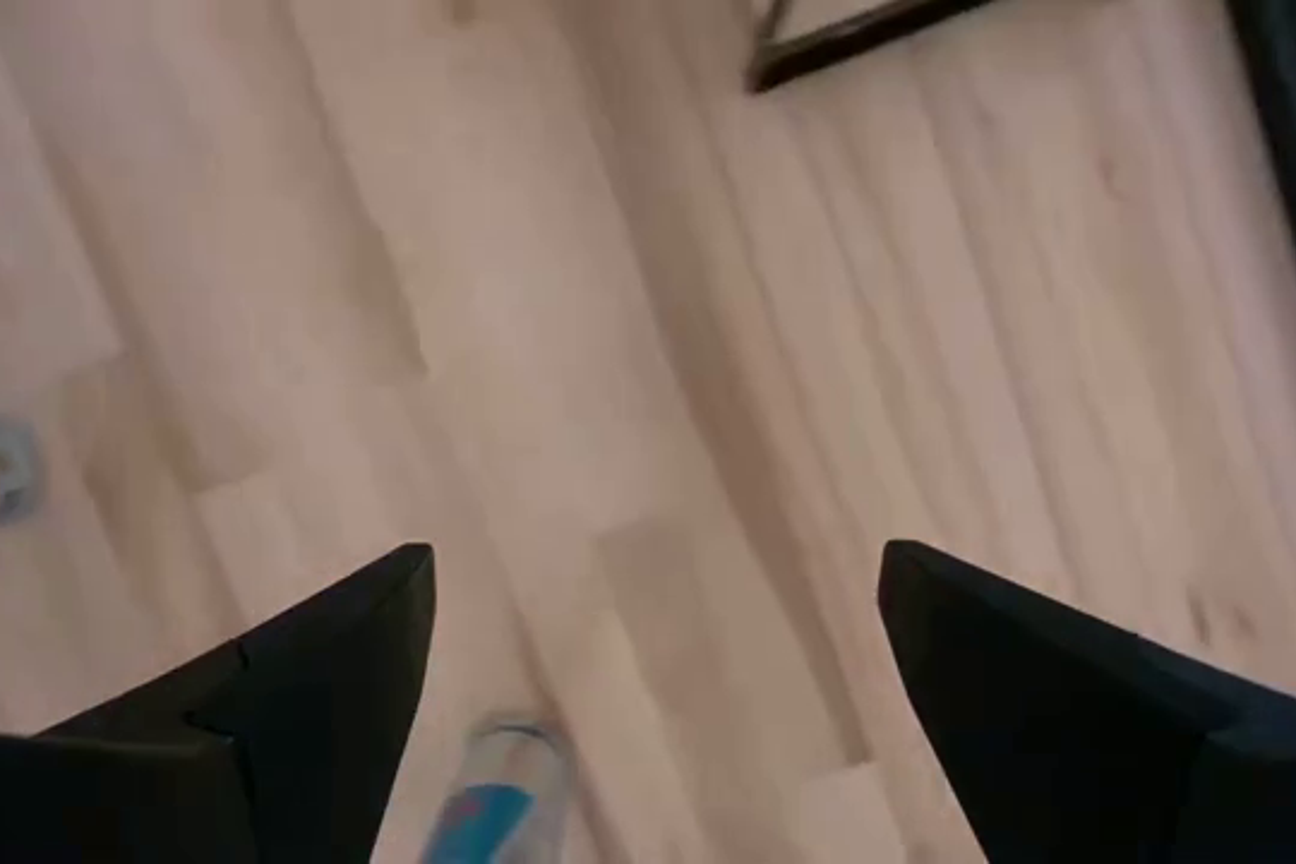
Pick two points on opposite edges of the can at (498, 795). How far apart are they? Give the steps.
True size ≈ 4.9 cm
Edges: (454, 787), (565, 808)
Size in pixels = sqrt((565 - 454)^2 + (808 - 787)^2) = 113 px
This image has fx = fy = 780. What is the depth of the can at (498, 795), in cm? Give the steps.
Distance = focal length * true size / size in pixels = 780 * 4.9 / 113 = 33.8 cm
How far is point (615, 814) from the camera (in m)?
0.39
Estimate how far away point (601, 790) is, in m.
0.39
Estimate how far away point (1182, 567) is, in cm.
36.2
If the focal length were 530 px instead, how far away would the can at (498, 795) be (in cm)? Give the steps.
Distance = focal length * true size / size in pixels = 530 * 4.9 / 113 = 23.0 cm
